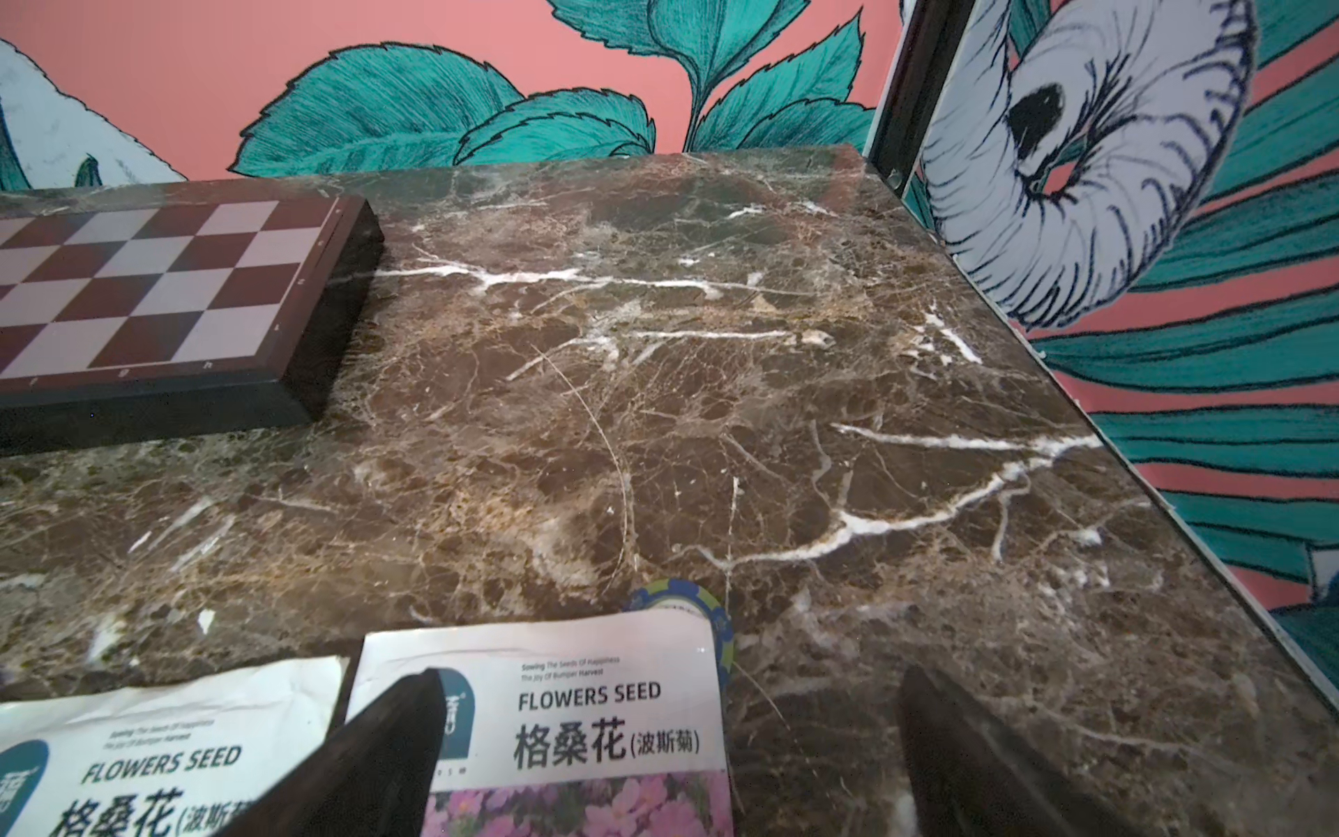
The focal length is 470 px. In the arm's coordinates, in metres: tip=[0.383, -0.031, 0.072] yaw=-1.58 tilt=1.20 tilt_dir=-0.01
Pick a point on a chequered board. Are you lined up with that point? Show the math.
Chequered board: at (137, 291)
Going straight down, the gripper lands at: (661, 754)
Offset right in the image ≈ -0.246 m
Offset up in the image ≈ 0.162 m
Image right, in the arm's axes = (cos(yaw), sin(yaw)) = (cos(-1.58), sin(-1.58)) = (-0.009, -1.000)
Image up, in the arm's axes = (-sin(yaw), cos(yaw)) = (1.000, -0.009)
Move = offset right × image right + offset up × image up = -0.246 × (-0.009, -1.000) + 0.162 × (1.000, -0.009) = (0.164, 0.245) m
Target = tip + move = (0.383, -0.031) + (0.164, 0.245) = (0.547, 0.214) m
Length of the move = √(0.164² + 0.245²) = 0.295 m
Lined up (within 0.02 m)? 0.295 ≥ 0.02, so no
